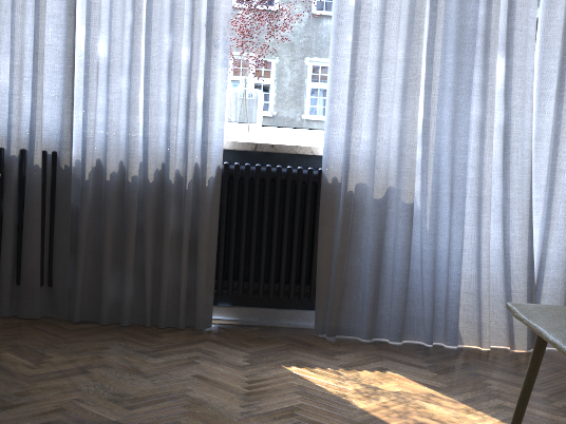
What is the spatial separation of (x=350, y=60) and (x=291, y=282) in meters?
1.00

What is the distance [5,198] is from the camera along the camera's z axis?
4070 mm

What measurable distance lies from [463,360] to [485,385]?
38cm

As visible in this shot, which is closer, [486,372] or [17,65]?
[486,372]

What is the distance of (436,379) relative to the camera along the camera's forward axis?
354 cm

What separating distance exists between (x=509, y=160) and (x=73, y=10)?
195 centimetres

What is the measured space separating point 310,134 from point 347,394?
5.12 feet

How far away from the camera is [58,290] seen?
13.5 ft

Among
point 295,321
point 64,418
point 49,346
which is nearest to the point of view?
point 64,418

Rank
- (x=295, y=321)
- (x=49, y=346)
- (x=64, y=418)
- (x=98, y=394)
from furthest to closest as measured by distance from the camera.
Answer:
(x=295, y=321) → (x=49, y=346) → (x=98, y=394) → (x=64, y=418)

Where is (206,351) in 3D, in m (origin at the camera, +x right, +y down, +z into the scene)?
(-0.31, 0.56, 3.74)

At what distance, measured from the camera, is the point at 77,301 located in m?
4.08

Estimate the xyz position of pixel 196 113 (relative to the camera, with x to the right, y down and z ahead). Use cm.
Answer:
(-37, -42, 406)

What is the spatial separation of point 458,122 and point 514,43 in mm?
404

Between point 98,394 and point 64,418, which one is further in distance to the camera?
point 98,394

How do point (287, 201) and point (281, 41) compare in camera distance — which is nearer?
point (287, 201)

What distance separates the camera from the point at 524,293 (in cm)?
408

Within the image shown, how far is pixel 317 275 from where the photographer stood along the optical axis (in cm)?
415

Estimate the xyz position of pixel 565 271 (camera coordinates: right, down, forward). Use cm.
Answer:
(126, 27, 415)

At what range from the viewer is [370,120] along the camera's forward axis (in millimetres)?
4077

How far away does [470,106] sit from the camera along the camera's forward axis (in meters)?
4.02

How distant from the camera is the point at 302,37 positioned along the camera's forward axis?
14.5ft

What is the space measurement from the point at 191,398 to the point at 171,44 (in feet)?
5.28
